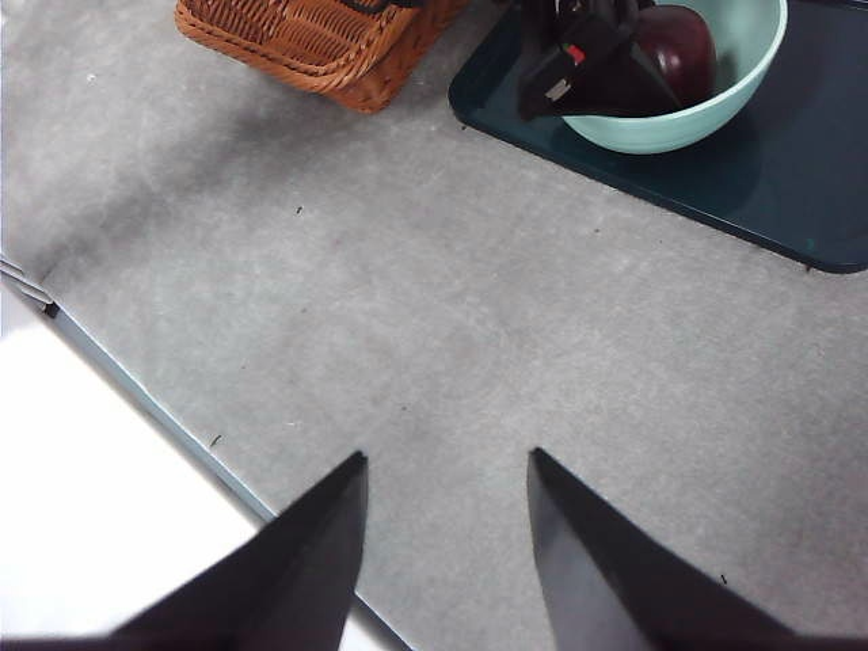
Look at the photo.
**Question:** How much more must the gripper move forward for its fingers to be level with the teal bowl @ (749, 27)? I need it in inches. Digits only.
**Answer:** 9.6

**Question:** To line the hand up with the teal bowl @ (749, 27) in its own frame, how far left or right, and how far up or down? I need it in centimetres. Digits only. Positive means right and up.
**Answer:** +15.5, +10.0

